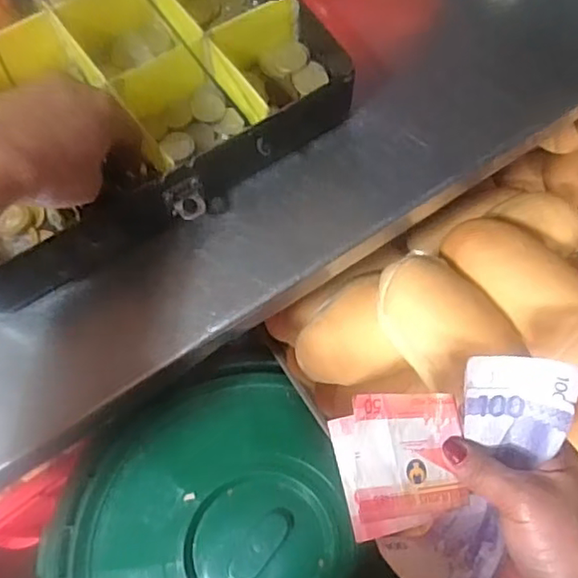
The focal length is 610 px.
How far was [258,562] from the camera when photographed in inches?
25.49

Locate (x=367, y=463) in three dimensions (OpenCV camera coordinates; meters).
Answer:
(0.042, 0.092, 0.311)

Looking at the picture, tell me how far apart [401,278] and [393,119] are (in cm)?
12.1

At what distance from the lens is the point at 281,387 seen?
714mm

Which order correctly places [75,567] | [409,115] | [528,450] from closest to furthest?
[528,450], [409,115], [75,567]

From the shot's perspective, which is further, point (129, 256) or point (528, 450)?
point (129, 256)

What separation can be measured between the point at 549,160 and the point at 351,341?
1.252 feet

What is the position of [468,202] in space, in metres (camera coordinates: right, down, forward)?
(0.187, -0.088, 0.621)

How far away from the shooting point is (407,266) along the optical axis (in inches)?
18.66

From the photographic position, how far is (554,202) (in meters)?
0.550

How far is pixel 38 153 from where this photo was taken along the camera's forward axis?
317 millimetres

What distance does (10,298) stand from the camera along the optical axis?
409 millimetres

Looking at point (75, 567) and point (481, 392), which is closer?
point (481, 392)

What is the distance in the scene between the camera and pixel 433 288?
1.522ft

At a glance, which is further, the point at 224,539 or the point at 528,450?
the point at 224,539

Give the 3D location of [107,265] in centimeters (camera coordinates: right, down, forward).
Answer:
(-12.0, -1.4, 43.6)

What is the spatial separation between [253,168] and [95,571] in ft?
1.498

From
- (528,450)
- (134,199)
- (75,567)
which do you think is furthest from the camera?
(75,567)

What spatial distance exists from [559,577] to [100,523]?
1.690 ft

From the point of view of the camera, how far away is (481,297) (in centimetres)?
46.4

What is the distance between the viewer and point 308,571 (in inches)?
25.29

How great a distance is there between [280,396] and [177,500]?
16.0 cm

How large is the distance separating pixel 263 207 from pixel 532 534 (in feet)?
0.932
